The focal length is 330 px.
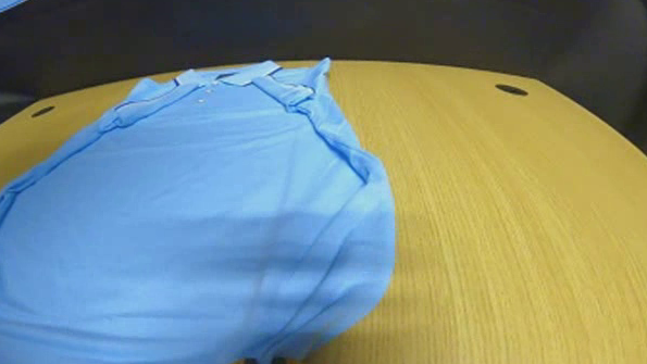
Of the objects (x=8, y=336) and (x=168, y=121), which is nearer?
(x=8, y=336)

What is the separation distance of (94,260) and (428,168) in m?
0.28

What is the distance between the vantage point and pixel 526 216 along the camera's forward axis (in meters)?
0.23

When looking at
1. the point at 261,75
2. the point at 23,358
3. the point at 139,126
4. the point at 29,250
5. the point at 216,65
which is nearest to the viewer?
the point at 23,358

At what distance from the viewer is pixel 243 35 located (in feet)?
1.87

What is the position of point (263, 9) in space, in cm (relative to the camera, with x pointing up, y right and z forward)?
(37.4, -8.4, 51.3)

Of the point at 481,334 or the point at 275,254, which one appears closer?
the point at 481,334

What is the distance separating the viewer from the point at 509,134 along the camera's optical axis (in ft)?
1.19

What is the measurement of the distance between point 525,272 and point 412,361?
10.9cm

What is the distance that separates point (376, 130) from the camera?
33.9 cm

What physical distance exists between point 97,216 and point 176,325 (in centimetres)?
14.6

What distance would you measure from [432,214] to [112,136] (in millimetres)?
378

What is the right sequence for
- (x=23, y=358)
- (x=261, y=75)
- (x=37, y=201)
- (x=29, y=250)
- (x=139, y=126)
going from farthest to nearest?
(x=261, y=75), (x=139, y=126), (x=37, y=201), (x=29, y=250), (x=23, y=358)

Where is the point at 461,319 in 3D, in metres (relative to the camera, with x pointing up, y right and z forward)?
(-0.078, 0.079, 0.151)

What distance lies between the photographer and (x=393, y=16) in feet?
1.72

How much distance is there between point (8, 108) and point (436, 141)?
2.971 feet

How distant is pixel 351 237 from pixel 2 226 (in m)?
0.35

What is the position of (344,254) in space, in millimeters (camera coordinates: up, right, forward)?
(-48, 13, 190)

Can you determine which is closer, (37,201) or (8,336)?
(8,336)

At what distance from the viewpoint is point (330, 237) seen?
203 millimetres

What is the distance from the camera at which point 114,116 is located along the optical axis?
1.251ft

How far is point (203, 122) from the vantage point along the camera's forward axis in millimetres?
365

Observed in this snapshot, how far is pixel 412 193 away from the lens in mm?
245
